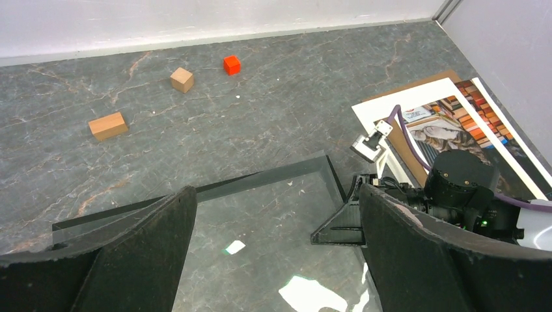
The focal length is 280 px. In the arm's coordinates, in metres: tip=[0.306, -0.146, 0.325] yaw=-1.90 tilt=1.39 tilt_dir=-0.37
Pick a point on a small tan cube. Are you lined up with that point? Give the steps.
Small tan cube: at (181, 77)
Going straight down, the gripper lands at: (242, 268)
Error right in the picture: about -0.131 m
Error up in the picture: about 0.321 m
Picture right, in the arm's axes = (cos(yaw), sin(yaw)) = (cos(-1.90), sin(-1.90)) = (-0.323, -0.946)
Picture up, in the arm's axes = (-sin(yaw), cos(yaw)) = (0.946, -0.323)
Move = error right * picture right + error up * picture up = -0.131 * (-0.323, -0.946) + 0.321 * (0.946, -0.323) = (0.346, 0.020) m
Goal = tip + move = (0.306, -0.146) + (0.346, 0.020) = (0.652, -0.126) m
Distance to move = sqrt(0.346^2 + 0.020^2) = 0.347 m
Lined up (within 0.02 m)? 0.347 >= 0.02, so no
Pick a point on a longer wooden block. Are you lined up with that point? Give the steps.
Longer wooden block: at (108, 126)
Going straight down, the gripper lands at: (242, 268)
Error right in the picture: about -0.229 m
Error up in the picture: about 0.208 m
Picture right, in the arm's axes = (cos(yaw), sin(yaw)) = (cos(-1.90), sin(-1.90)) = (-0.323, -0.946)
Picture up, in the arm's axes = (-sin(yaw), cos(yaw)) = (0.946, -0.323)
Move = error right * picture right + error up * picture up = -0.229 * (-0.323, -0.946) + 0.208 * (0.946, -0.323) = (0.271, 0.149) m
Goal = tip + move = (0.306, -0.146) + (0.271, 0.149) = (0.577, 0.003) m
Distance to move = sqrt(0.271^2 + 0.149^2) = 0.309 m
Lined up (within 0.02 m)? 0.309 >= 0.02, so no
